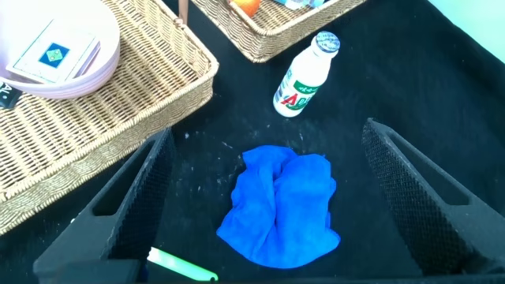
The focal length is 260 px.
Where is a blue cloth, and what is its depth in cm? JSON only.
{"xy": [274, 228], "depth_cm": 30.3}
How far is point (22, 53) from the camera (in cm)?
30.5
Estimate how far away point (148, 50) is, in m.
0.404
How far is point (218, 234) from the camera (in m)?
0.302
